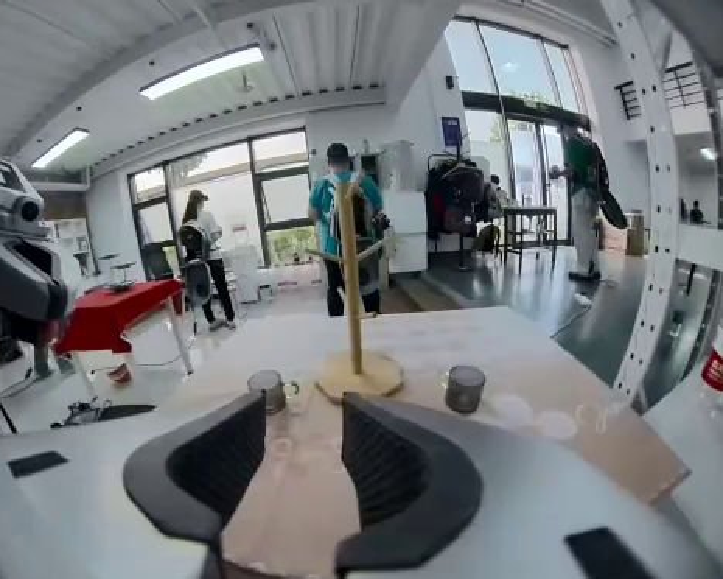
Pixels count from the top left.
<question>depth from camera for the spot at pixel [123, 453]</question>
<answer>20 cm</answer>
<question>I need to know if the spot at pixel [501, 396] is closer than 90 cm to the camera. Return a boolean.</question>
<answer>true</answer>
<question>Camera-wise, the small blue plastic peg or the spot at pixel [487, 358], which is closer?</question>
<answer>no small blue plastic peg in view</answer>
